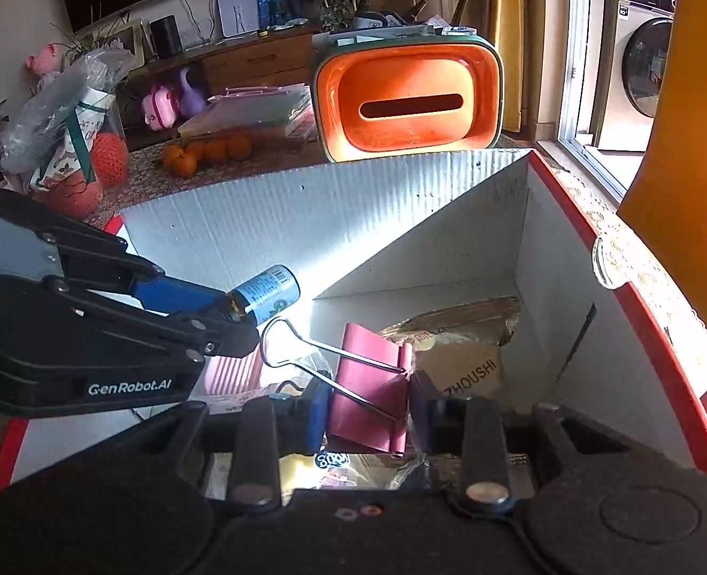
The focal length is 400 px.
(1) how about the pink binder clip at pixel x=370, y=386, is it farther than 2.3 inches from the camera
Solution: Yes
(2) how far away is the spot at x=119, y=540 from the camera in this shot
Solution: Looks like 1.6 inches.
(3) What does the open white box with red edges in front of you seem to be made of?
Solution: Corrugated cardboard
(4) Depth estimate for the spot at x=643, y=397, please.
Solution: Somewhere near 4.8 inches.
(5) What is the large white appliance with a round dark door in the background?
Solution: It looks like a front-loading washing machine.
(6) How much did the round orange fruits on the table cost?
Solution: I can't tell their price from the photo.
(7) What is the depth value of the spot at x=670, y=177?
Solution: Approximately 15.2 inches.
